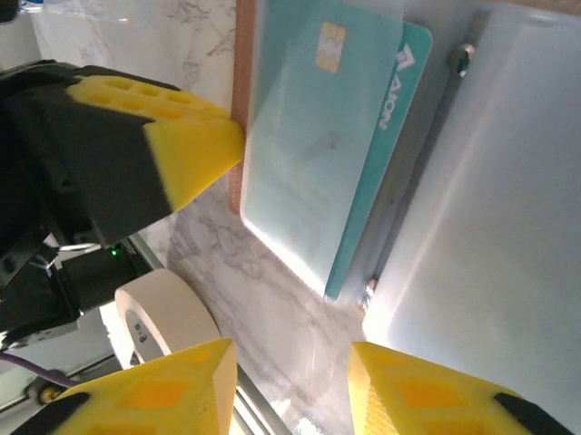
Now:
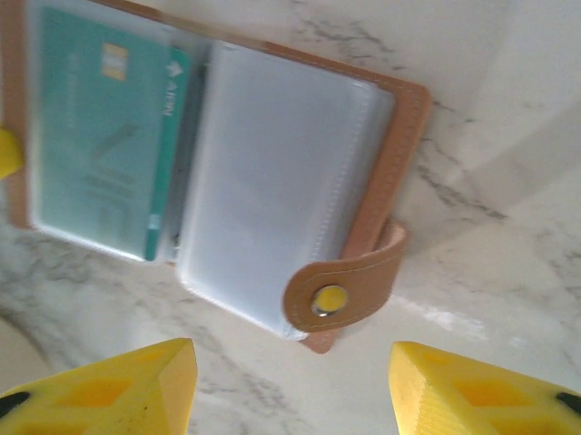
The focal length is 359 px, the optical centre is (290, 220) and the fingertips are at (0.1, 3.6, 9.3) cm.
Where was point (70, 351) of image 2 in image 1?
[239, 332]
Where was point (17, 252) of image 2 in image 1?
[201, 230]
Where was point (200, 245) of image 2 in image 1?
[409, 304]
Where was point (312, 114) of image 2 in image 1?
out of view
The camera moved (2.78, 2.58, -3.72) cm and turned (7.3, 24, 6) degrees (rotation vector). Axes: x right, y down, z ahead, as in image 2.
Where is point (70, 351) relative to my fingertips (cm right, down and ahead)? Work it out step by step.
In image 1: (239, 332)
Lens distortion: small
Without the rotation = (239, 332) rotated by (-7.3, -24, -6) degrees = (75, 424)
Disparity in y = 424 − 351 = 73 px
Pixels from centre = 424 − 220 = 204 px
Depth = (focal length × move down − pixels from centre × move ahead) ÷ disparity = (359 × 2.58 − 204 × (-3.72)) ÷ 73 = (926.22 − (-758.88)) ÷ 73 = 1685.1 ÷ 73 = 23.1 cm
Right of the camera ≈ -14.4 cm
Down from the camera ≈ 8.5 cm
Offset = (right, down, depth) − fingertips = (-14.4, 8.5, 23.1) − (0.1, 3.6, 9.3) = (-14.5, 4.9, 13.8) cm
Would closing now pinch that exact spot? no
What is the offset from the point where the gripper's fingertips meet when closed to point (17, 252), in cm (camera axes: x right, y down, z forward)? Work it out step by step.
In image 1: (201, 230)
Lens distortion: small
Without the rotation = (201, 230) rotated by (-7.3, -24, -6) degrees = (12, 306)
Disparity in y = 306 − 252 = 54 px
Pixels from centre = 306 − 220 = 86 px
Depth = (focal length × move down − pixels from centre × move ahead) ÷ disparity = (359 × 2.58 − 86 × (-3.72)) ÷ 54 = (926.22 − (-319.92)) ÷ 54 = 1246.14 ÷ 54 = 23.1 cm
Right of the camera ≈ -17.8 cm
Down from the camera ≈ 2.1 cm
Offset = (right, down, depth) − fingertips = (-17.8, 2.1, 23.1) − (0.1, 3.6, 9.3) = (-17.9, -1.5, 13.8) cm
Would closing now pinch that exact spot? no
